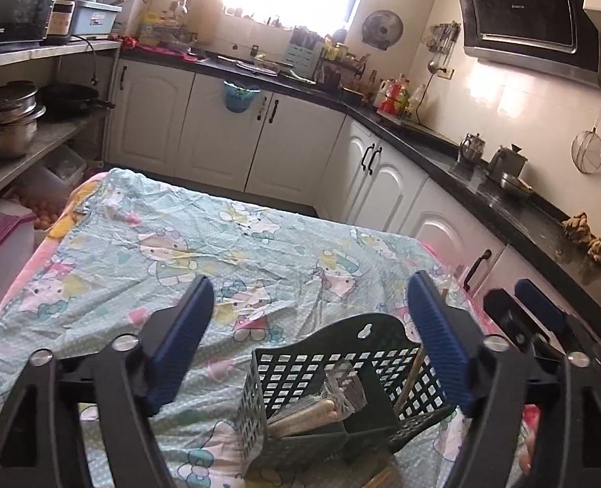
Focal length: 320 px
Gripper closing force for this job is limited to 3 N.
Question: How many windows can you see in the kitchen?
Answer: One

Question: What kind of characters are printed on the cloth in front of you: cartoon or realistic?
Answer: Cartoon

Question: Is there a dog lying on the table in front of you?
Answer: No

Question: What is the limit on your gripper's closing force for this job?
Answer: The closing force is limited to 3 N.

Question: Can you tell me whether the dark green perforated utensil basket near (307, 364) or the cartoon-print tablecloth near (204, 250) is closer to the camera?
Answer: dark green perforated utensil basket

